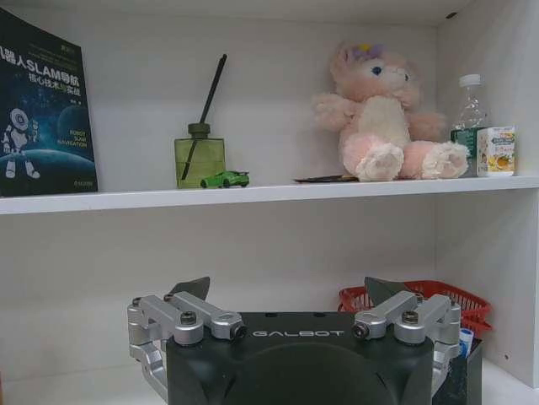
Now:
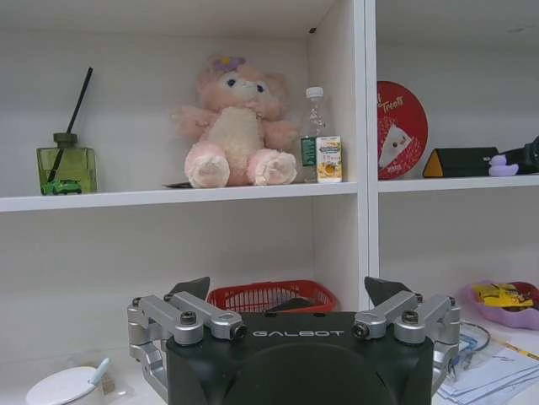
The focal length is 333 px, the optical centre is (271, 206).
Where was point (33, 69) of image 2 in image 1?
[165, 57]
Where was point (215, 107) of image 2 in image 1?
[358, 97]
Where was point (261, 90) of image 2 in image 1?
[407, 78]
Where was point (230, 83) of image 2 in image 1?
[375, 71]
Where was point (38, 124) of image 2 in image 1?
[168, 114]
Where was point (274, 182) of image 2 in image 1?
[446, 176]
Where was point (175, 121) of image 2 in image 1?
[322, 111]
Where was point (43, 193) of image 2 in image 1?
[205, 186]
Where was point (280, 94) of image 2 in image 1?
[418, 84]
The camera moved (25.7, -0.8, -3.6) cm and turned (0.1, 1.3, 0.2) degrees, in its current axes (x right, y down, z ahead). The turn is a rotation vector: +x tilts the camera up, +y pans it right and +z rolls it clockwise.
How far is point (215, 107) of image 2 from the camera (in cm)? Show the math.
Match in image 1: (358, 97)
Lens distortion: small
Without the rotation = (358, 97) rotated by (-0.1, -1.3, -0.2) degrees = (350, 98)
Shift in x = 350 - 215 = 135 px
Pixels from centre = 350 - 271 = 79 px
Depth = (focal length × move right - pixels from centre × move ahead) / shift = (333 × 25.7 - 79 × (-3.6)) / 135 = (8558.1 - (-284.4)) / 135 = 8842.5 / 135 = 65.5 cm
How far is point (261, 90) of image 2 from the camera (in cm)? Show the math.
Match in image 1: (407, 78)
Lens distortion: small
Without the rotation = (407, 78) rotated by (-0.1, -1.3, -0.2) degrees = (398, 79)
Shift in x = 398 - 261 = 137 px
Pixels from centre = 398 - 271 = 127 px
Depth = (focal length × move right - pixels from centre × move ahead) / shift = (333 × 25.7 - 127 × (-3.6)) / 137 = (8558.1 - (-457.2)) / 137 = 9015.3 / 137 = 65.8 cm
